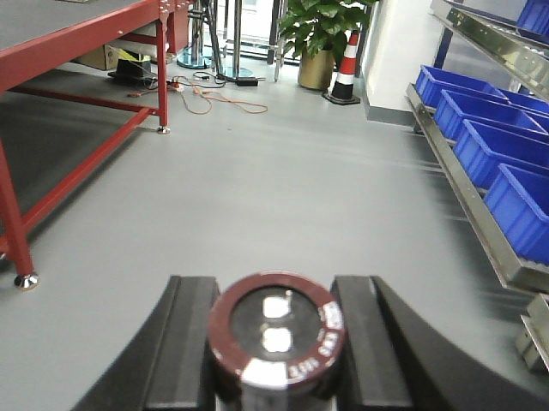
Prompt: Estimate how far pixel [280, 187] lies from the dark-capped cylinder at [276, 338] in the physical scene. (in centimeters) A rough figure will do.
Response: 205 cm.

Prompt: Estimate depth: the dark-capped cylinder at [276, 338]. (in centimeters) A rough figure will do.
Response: 10 cm.

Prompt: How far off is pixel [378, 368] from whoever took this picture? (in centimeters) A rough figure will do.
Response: 9 cm.

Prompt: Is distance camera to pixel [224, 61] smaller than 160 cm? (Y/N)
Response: N.

